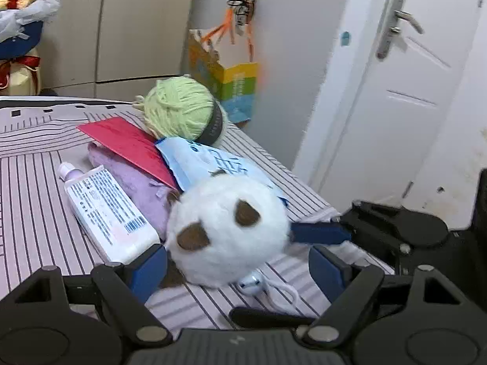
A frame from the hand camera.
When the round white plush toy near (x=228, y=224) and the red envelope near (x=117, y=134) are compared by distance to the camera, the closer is the round white plush toy.
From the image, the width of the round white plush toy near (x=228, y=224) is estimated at 80 mm.
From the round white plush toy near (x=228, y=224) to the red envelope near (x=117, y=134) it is 158 mm.
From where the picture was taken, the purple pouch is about 232 mm away.
